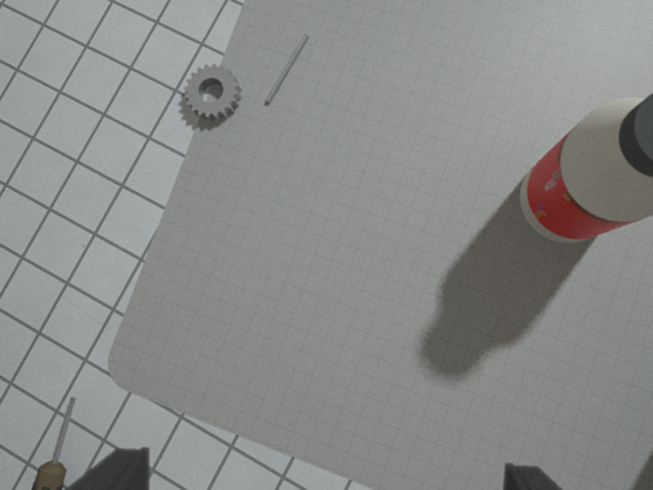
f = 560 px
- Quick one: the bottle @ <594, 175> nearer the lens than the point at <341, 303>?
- Yes
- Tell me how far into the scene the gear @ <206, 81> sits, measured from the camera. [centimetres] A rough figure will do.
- 33 cm
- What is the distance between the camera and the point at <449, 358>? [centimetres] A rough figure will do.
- 31 cm
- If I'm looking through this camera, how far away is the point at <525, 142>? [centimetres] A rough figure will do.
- 32 cm
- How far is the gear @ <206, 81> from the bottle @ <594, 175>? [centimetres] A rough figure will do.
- 22 cm
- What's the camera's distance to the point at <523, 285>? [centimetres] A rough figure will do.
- 31 cm
